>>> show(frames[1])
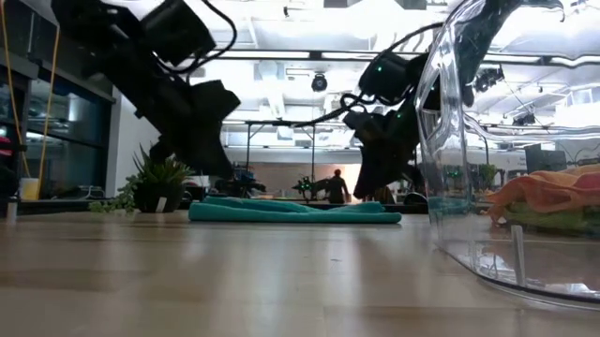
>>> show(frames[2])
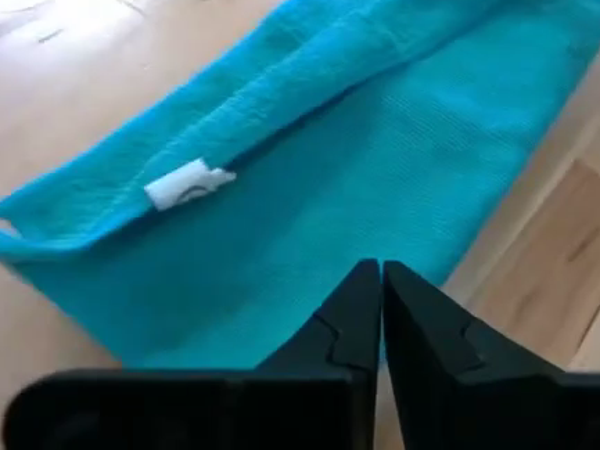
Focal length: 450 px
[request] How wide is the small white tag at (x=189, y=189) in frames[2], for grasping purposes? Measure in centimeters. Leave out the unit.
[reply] 1.2
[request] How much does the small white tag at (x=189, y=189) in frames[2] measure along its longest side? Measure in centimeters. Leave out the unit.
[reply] 2.8
